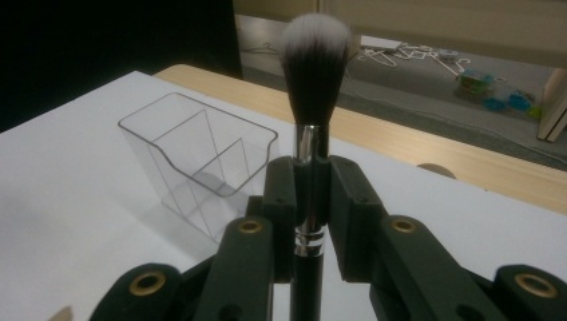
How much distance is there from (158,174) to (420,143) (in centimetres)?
32.2

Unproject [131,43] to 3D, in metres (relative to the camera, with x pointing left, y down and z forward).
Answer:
(0.542, -0.419, 1.035)

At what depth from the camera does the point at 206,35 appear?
1.347 metres

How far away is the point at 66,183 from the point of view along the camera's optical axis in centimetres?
33.7

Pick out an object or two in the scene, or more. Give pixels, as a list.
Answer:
- brush (310, 134)

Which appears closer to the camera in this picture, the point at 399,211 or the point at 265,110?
the point at 399,211

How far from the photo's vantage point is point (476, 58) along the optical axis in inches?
78.37

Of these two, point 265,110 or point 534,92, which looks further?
point 534,92

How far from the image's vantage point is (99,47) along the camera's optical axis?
0.936 metres

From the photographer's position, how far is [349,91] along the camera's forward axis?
1.789 metres

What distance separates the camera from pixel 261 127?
0.725 ft

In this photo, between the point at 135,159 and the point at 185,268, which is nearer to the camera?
the point at 185,268

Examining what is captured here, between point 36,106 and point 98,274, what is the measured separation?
2.681 feet

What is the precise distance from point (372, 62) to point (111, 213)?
209.8cm

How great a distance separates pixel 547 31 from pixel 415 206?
1.274 m

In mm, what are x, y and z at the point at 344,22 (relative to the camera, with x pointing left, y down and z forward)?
(-338, -764, 1600)

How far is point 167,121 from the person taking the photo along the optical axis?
26.7cm

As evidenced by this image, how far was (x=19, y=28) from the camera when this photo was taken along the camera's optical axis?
0.738 meters
